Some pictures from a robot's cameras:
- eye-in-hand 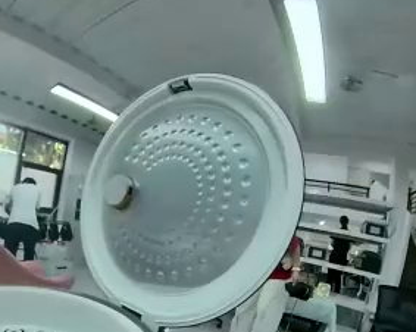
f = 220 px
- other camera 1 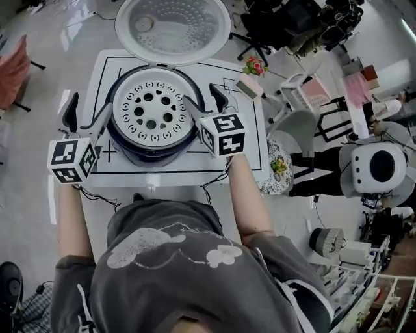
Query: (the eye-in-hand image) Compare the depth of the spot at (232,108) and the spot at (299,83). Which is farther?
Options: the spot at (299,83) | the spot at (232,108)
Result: the spot at (299,83)
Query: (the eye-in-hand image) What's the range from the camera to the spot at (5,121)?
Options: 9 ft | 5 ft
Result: 9 ft
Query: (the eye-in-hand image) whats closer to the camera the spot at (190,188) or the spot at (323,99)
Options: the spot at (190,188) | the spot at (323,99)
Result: the spot at (190,188)
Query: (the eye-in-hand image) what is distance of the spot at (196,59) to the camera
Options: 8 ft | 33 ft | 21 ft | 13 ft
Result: 8 ft
